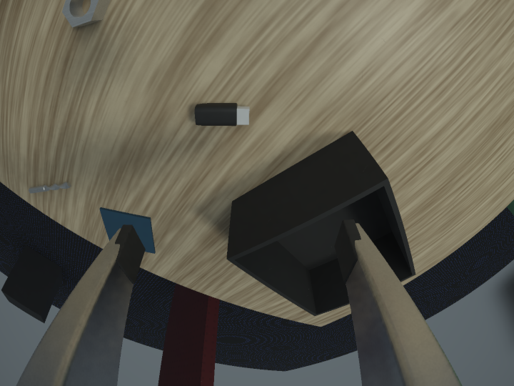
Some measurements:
**Question:** Tell the distance of the fingers tips to the nut. Round it. Answer in a sentence.
**Answer:** Distance is 0.20 m.

**Question:** What lateral offset do the fingertips have to make up to be aligned with the tile? Round it. Tell me briefly.
**Answer:** Close to 0.12 m to the left.

**Question:** The bin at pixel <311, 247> — how far ahead of the fingertips along the approach axis? Round it. Tell me briefly.
**Answer:** Something like 0.11 m.

**Question:** How far is the drill bit from the end of the gripper fingers? Round it. Tell me briefly.
**Answer:** 0.27 m away.

**Question:** Should the TCP slide left or right to align with the spot at pixel <448, 33>? Answer in a sentence.
**Answer:** That's right.

**Question:** How far does the plug sit from the gripper fingertips? Round it. Answer in a sentence.
**Answer:** The plug is 0.10 m away.

**Question:** Looking at the image, is the bin situated on the gripper's left or right? Tell me briefly.
**Answer:** My answer: right.

**Question:** sideways offset the spot at pixel <512, 101> vs gripper
Round it. Tell me briefly.
**Answer:** 0.31 m to the right or so.

